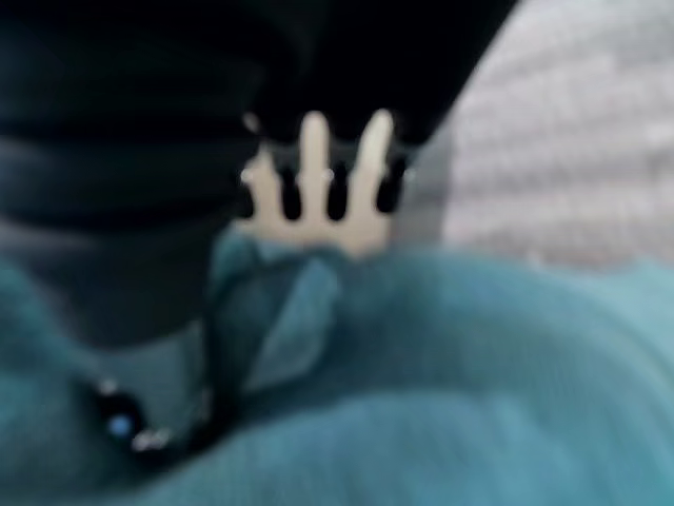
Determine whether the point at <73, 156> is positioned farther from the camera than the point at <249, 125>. no
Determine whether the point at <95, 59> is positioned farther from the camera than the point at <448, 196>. no
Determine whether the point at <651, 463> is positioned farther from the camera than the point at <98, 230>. yes
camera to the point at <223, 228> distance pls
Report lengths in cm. 10.7cm
